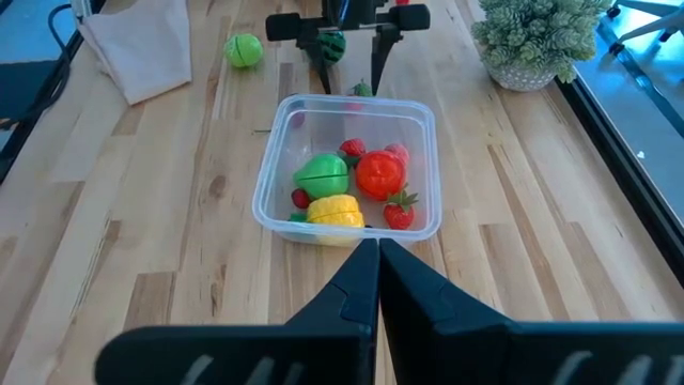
(1) What distance separates the spot at (659, 101) from the camera? A rough figure will do. Don't use digits.
Solution: one hundred seventy-seven centimetres
(2) Has the spot at (98, 181) got more than 20 centimetres of space between it and the camera?
Solution: yes
(3) The spot at (229, 118) — depth? A rough figure will do. Don't use digits.
Solution: forty-six centimetres
